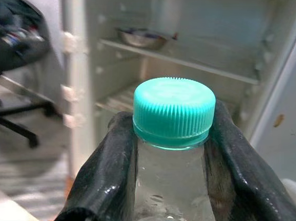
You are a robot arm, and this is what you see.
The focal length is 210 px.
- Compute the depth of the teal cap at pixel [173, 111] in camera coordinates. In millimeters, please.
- About 63 mm.
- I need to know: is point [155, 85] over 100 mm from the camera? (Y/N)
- N.
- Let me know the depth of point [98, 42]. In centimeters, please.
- About 52.4 cm.
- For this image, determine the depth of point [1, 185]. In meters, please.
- About 0.866 m.
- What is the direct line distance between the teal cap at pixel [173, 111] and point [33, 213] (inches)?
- About 36.4 in.
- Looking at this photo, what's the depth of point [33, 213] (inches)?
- About 31.1 in.
